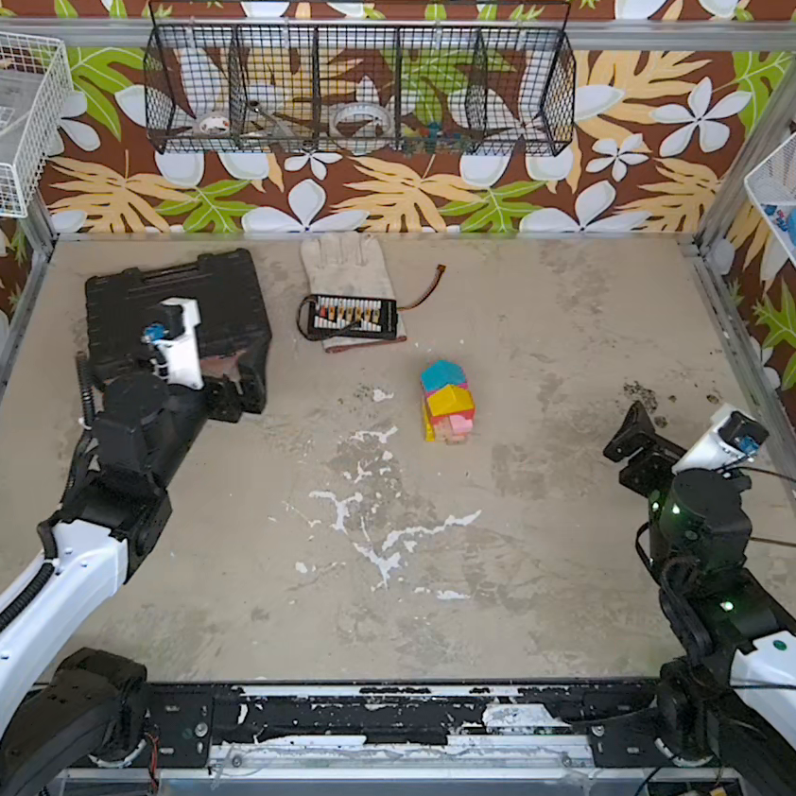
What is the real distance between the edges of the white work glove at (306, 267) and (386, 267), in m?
0.134
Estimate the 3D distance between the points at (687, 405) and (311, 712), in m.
0.678
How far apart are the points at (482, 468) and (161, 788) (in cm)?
52.9
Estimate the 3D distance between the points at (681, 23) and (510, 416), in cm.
59.4
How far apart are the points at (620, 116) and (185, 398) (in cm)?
79.4
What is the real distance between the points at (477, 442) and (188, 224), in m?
0.643
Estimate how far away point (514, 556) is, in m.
0.879
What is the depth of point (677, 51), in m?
0.983
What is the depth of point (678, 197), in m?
1.202
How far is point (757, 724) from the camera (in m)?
0.613
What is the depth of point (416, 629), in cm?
82.6
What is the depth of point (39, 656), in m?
0.496
